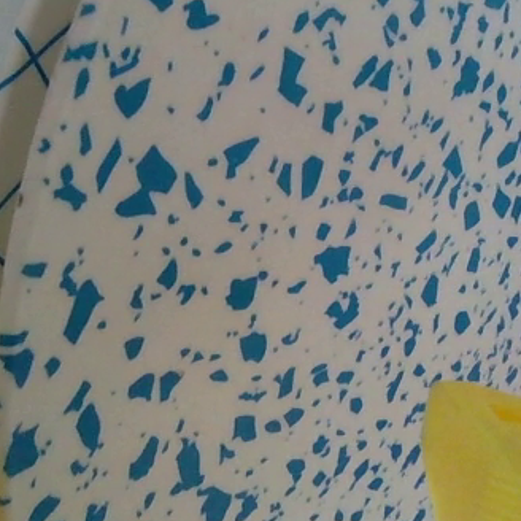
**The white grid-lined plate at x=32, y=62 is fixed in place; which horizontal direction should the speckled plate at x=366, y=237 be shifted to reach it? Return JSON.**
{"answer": "left"}

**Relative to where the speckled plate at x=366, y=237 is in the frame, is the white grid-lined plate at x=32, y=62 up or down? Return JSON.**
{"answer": "up"}

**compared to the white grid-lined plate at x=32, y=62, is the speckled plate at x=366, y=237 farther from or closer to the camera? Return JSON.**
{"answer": "farther"}

